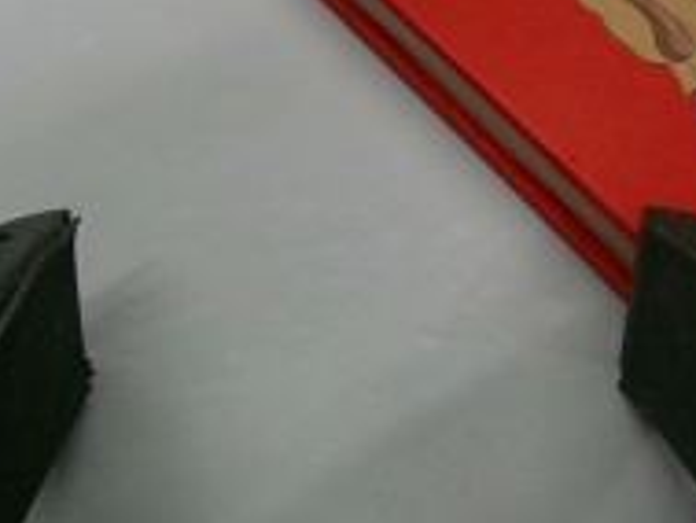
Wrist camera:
Give me the range from the camera to point 524,86.
Answer: about 4.4 inches
Is the camera more than 5.5 inches away from point 101,311? Yes or no?
Answer: no
For this image, determine the depth of point 351,49.
Answer: about 5.0 inches
How far off is point 510,145 from whoever took this picture?
Answer: about 4.5 inches
Distance of point 377,307 from the lens?
Answer: about 4.4 inches
Compute the depth of point 303,141 in camera coordinates.
Answer: about 4.7 inches
What depth does the camera see point 274,289 at?
Answer: about 4.4 inches
